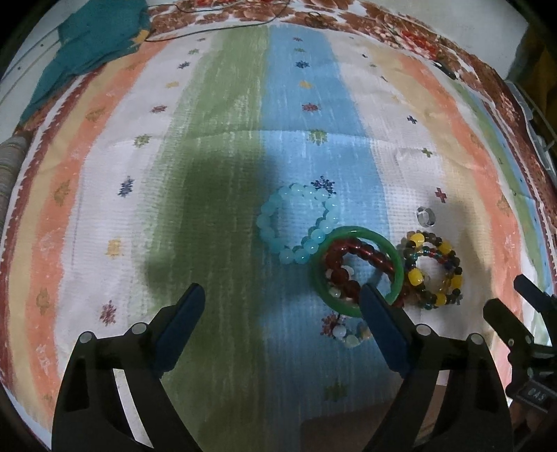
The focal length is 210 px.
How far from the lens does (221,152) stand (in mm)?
187

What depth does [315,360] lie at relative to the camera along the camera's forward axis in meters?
0.14

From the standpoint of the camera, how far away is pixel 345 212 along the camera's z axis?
0.585 feet

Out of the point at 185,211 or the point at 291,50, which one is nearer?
the point at 185,211

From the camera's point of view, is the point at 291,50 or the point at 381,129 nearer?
the point at 381,129

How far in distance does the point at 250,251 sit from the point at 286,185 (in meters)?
0.07

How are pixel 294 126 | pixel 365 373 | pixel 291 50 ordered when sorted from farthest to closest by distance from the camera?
1. pixel 291 50
2. pixel 294 126
3. pixel 365 373

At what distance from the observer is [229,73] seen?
9.26 inches

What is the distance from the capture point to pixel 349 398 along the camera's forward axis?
0.13m

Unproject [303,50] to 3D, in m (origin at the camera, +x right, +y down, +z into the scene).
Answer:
(0.036, -0.315, 0.277)

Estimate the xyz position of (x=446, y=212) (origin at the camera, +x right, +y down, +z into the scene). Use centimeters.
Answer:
(18.4, -1.9, 18.8)

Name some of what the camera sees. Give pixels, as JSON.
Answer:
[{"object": "small silver ring", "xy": [425, 216]}, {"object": "small pale bead bracelet", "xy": [348, 335]}, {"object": "green bangle", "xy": [393, 250]}, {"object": "light blue bead bracelet", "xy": [299, 226]}, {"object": "teal cloth", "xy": [91, 45]}, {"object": "dark red bead bracelet", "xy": [362, 253]}]

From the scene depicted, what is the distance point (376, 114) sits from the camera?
0.23 metres

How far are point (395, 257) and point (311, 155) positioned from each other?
120mm

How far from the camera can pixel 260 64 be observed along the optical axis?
0.25 metres

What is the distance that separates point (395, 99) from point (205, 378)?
1.320 ft

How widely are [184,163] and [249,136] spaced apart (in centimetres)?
6.9

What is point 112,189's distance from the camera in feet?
0.53
